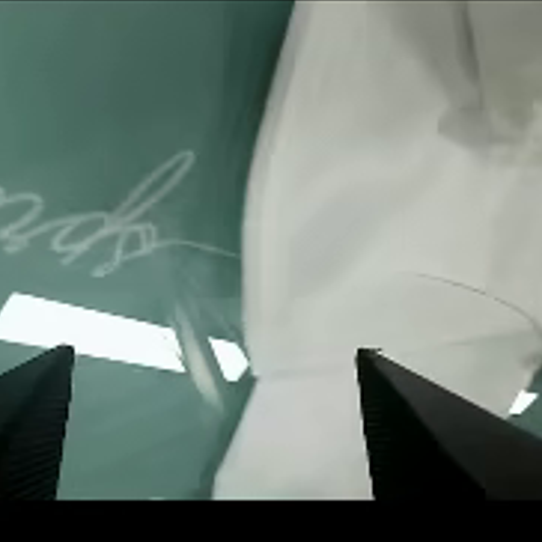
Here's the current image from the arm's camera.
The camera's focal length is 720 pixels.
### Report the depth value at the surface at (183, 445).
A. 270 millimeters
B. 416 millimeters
A

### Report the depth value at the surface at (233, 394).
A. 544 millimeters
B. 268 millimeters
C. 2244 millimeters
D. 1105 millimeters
B

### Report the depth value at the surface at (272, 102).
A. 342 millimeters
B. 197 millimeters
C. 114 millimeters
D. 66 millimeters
B

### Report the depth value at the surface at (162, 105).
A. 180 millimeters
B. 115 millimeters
A

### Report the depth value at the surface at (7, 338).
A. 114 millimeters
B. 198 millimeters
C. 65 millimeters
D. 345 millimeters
B

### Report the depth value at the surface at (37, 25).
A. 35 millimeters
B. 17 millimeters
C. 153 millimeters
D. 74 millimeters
C

